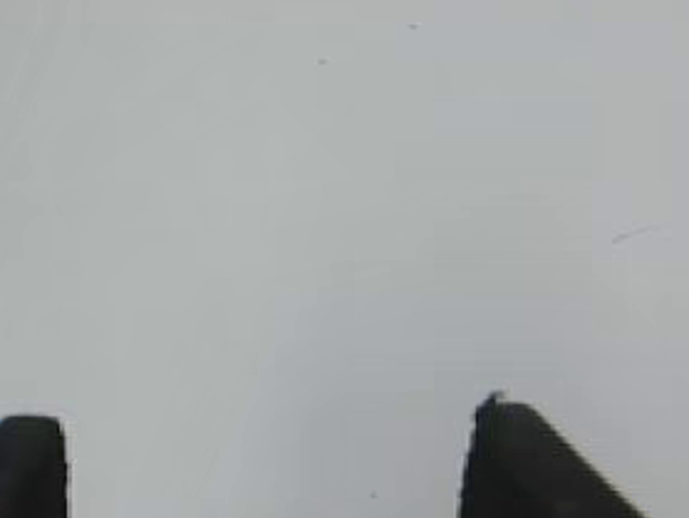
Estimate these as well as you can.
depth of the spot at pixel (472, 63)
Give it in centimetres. Approximately 43.4 cm.
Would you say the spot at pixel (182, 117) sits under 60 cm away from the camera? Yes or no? Yes.
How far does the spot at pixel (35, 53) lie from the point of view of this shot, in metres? Approximately 0.430 m.
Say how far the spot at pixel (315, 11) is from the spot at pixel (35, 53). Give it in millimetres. Approximately 102 mm.
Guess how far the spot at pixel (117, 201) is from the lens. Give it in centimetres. Approximately 39.8 cm.
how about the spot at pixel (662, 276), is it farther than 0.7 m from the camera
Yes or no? No.
